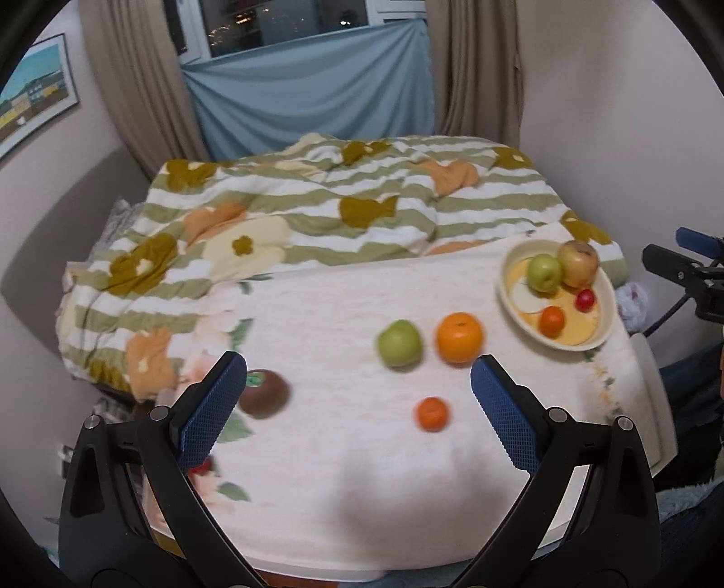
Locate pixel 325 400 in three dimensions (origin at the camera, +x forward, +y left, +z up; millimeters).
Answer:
(293, 40, -142)

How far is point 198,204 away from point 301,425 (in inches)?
36.02

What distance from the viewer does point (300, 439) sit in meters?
0.26

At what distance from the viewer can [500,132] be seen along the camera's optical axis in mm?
1253

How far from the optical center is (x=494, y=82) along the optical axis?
1035 millimetres

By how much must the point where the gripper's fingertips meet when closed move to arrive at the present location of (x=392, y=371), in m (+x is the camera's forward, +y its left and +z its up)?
(0.179, -0.038, -0.075)

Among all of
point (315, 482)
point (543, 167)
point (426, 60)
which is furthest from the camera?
point (426, 60)

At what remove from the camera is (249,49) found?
1.00 m

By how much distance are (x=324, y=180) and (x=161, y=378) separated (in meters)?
0.88

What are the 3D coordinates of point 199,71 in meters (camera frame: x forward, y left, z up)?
(1.009, 0.874, 1.116)

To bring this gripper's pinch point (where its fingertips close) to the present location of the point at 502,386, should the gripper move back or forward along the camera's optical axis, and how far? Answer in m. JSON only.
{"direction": "back", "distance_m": 0.049}

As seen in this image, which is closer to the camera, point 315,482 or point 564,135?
point 315,482

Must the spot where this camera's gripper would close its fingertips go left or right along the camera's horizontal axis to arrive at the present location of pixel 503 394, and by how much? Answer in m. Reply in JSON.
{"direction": "right", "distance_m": 0.048}

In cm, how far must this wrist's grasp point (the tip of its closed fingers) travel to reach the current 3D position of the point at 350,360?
20.6

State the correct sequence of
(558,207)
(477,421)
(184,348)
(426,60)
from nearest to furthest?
1. (477,421)
2. (184,348)
3. (558,207)
4. (426,60)

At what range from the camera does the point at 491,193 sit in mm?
829

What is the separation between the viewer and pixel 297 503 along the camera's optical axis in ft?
0.70

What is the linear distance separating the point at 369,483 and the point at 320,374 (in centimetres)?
14.3

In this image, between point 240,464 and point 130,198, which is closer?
point 240,464

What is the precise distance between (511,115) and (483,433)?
4.736 feet

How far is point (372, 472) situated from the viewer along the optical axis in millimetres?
232

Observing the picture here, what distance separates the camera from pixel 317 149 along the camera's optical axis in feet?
3.68

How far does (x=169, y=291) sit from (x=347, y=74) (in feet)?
4.26

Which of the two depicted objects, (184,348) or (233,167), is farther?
(233,167)

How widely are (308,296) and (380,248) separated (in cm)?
28.0

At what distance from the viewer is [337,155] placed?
1.09 m

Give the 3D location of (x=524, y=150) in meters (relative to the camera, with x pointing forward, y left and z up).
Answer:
(1.141, -0.842, 0.645)
